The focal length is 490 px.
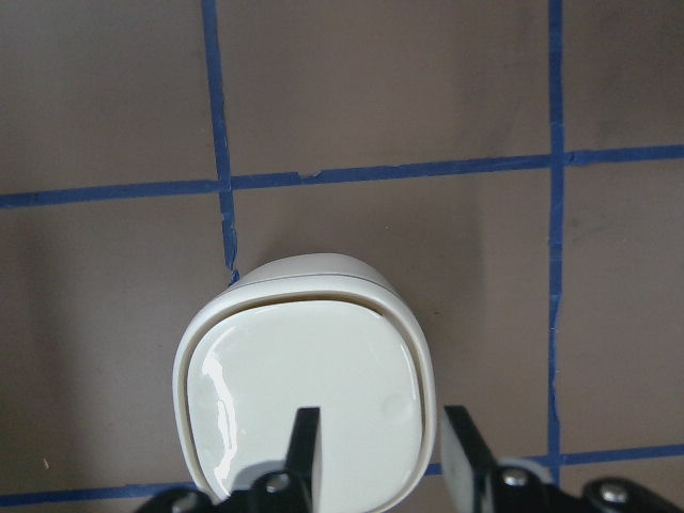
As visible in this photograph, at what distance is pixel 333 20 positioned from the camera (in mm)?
338

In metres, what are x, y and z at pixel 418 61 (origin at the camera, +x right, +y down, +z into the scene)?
(0.049, -0.133, 0.343)

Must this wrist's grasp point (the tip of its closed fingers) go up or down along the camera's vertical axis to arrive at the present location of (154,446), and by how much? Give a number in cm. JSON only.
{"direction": "down", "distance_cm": 9.1}

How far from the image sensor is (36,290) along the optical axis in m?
0.366

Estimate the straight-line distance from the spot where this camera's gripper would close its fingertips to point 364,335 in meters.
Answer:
0.076

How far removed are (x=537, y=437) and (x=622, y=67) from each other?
0.927 feet

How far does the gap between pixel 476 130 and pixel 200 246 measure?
0.216 metres

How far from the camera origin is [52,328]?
371mm

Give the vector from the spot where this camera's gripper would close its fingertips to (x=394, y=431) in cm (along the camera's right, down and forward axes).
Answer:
(1.2, 2.6, 8.0)

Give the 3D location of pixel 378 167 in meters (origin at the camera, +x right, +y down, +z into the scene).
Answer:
(0.022, -0.062, 0.354)

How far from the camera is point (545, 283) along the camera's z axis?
36.9 cm

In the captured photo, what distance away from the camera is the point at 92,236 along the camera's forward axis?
360mm

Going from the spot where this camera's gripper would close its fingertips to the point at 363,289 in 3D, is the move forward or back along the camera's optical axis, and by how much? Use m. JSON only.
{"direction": "forward", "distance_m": 0.072}

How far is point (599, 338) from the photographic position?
0.376 m

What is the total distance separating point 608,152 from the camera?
0.355 metres

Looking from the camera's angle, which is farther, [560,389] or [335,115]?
[560,389]

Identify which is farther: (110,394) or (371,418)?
(110,394)

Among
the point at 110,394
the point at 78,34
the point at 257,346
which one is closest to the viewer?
the point at 257,346

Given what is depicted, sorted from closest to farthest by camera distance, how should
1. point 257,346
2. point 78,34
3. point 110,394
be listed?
point 257,346 → point 78,34 → point 110,394

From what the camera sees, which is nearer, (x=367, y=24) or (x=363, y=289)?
(x=363, y=289)

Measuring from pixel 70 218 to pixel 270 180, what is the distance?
0.149 metres

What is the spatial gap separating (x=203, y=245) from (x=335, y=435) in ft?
0.602

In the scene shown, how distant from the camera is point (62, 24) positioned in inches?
13.18

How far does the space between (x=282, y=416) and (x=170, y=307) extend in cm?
17.0

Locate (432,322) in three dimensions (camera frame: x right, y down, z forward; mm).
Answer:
(63, 52, 372)

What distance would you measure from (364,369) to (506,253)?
179 millimetres

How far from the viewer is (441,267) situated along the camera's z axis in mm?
366
